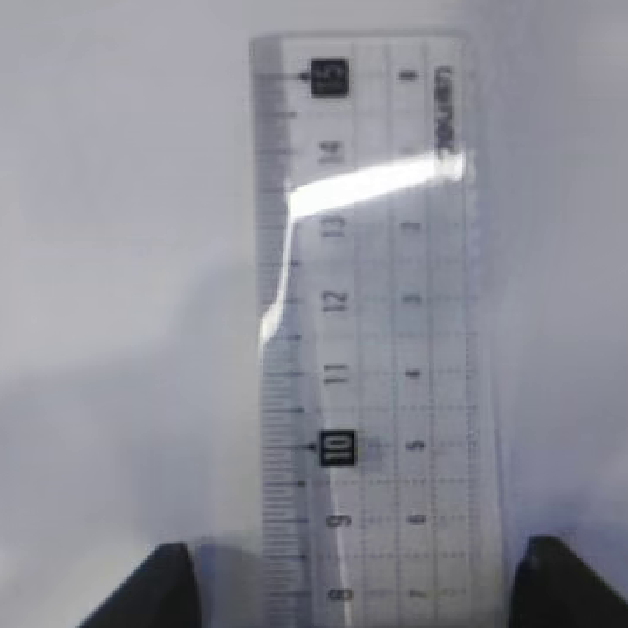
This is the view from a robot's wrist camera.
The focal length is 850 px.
**What planar move lines the claw up with the ruler at (379, 475), no forward motion in centimeters?**
Right 0.4 cm / up 1.2 cm

